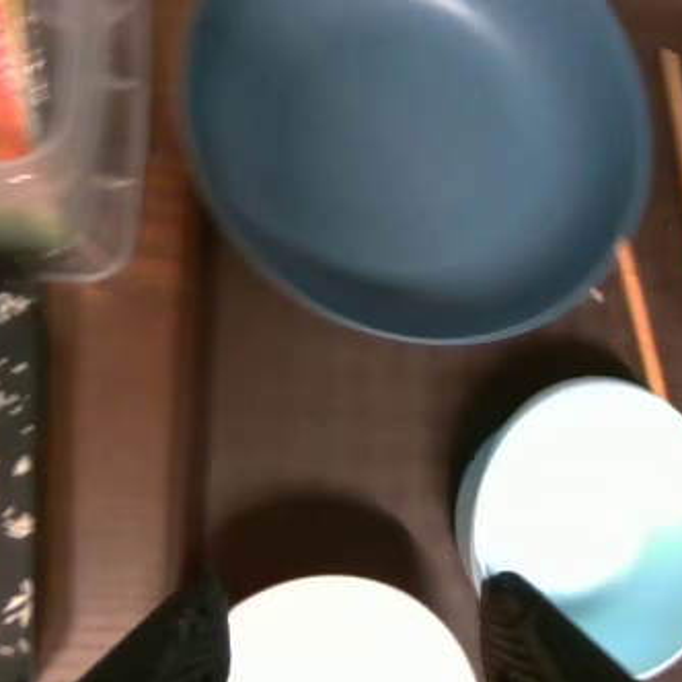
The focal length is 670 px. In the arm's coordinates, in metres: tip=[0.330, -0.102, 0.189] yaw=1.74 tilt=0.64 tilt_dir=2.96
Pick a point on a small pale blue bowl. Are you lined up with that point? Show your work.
Small pale blue bowl: pixel (596, 504)
Going straight down, the gripper lands at: (230, 513)
Error right in the image ≈ 0.163 m
Error up in the image ≈ 0.005 m
Image right, in the arm's axes = (cos(yaw), sin(yaw)) = (cos(1.74), sin(1.74)) = (-0.168, 0.986)
Image up, in the arm's axes = (-sin(yaw), cos(yaw)) = (-0.986, -0.168)
Move = error right × image right + error up × image up = 0.163 × (-0.168, 0.986) + 0.005 × (-0.986, -0.168) = (-0.032, 0.160) m
Goal = tip + move = (0.330, -0.102) + (-0.032, 0.160) = (0.298, 0.058) m
Length of the move = √((-0.032)² + 0.160²) = 0.163 m
Lined up (within 0.02 m)? 0.163 ≥ 0.02, so no
